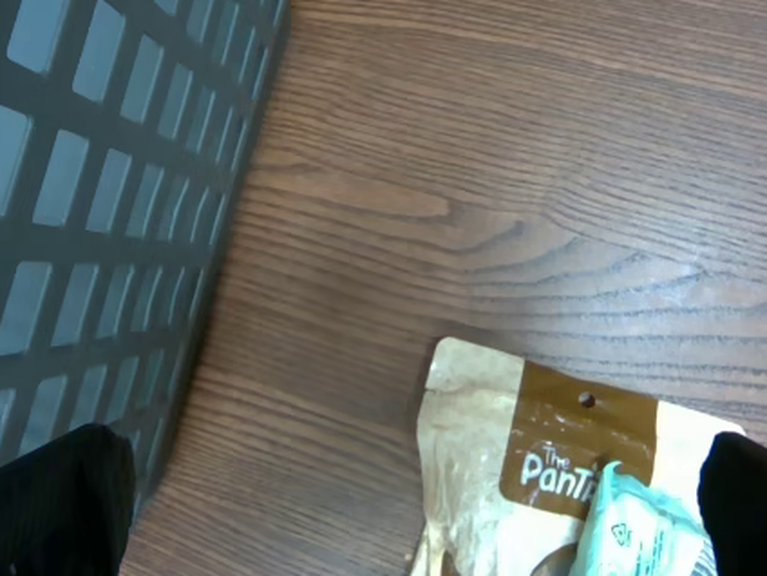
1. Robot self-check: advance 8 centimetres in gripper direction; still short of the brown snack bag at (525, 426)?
yes
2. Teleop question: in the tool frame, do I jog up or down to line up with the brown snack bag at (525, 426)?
down
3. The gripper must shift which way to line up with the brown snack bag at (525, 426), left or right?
right
